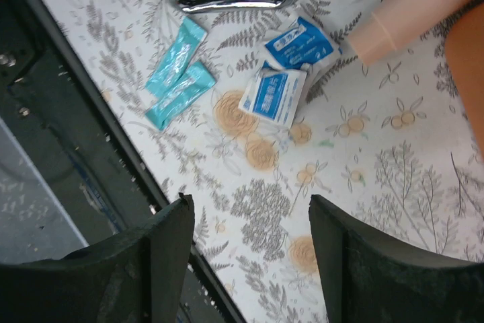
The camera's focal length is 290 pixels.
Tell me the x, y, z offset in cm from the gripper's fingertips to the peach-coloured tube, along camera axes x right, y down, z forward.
(9.1, -10.6, 2.3)
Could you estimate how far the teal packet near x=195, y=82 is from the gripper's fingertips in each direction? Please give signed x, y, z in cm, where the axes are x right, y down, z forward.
(-4.8, -9.0, 10.3)
